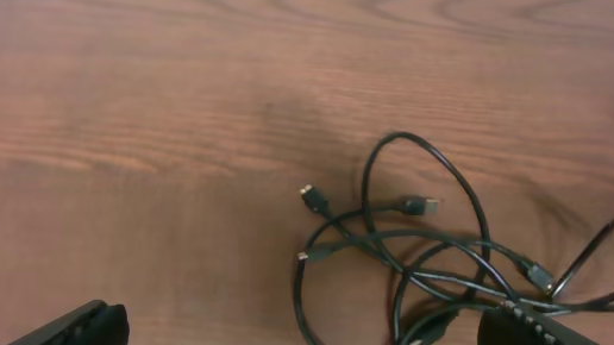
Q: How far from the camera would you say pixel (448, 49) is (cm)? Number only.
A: 44.6
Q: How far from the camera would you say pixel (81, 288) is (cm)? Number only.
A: 29.9
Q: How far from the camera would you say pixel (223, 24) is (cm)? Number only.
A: 45.4
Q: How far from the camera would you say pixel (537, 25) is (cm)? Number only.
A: 47.2
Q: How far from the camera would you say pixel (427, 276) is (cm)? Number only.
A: 30.9
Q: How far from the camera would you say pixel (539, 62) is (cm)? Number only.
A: 44.1
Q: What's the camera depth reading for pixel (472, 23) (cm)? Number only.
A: 47.0
